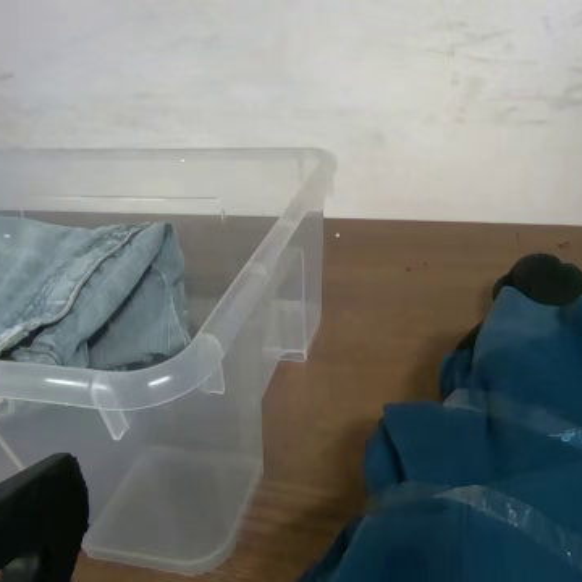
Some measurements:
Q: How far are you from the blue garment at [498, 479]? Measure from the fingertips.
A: about 5.7in
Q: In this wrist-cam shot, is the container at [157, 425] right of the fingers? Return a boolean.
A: false
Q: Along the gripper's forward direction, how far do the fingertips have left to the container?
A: about 3.5in
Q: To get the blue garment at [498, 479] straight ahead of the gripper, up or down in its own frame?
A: down
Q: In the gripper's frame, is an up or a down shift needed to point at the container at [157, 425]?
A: down
